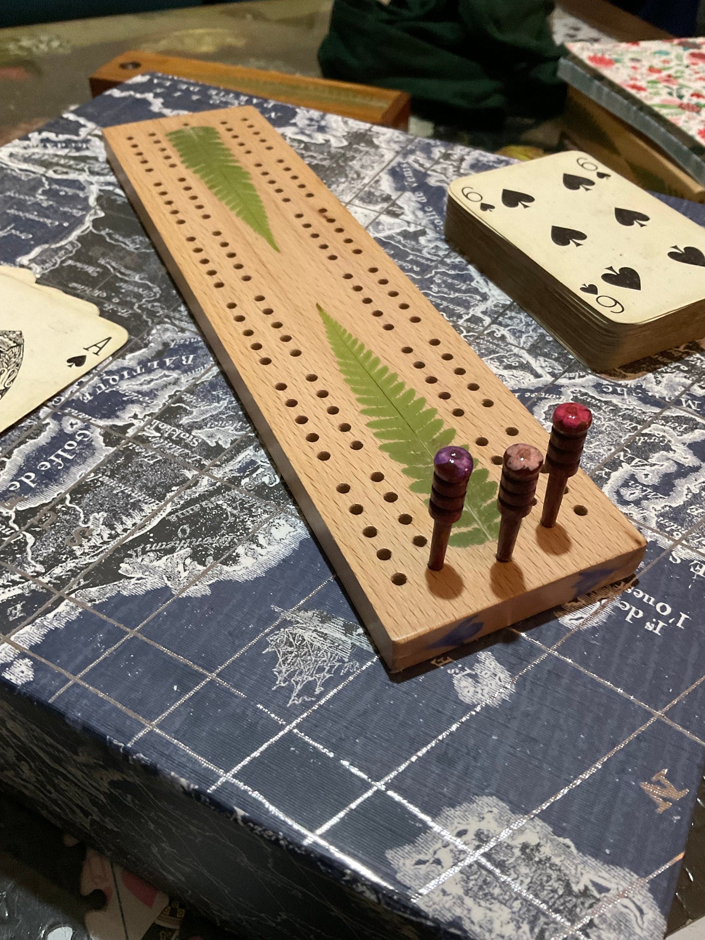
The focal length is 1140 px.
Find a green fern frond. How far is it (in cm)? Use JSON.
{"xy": [410, 431], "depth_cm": 37.0}
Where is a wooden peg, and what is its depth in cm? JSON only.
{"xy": [564, 454], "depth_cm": 32.2}
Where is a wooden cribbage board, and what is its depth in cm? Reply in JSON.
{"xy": [326, 408], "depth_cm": 38.0}
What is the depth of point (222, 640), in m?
0.334
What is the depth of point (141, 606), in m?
0.343
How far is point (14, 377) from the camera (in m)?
0.412
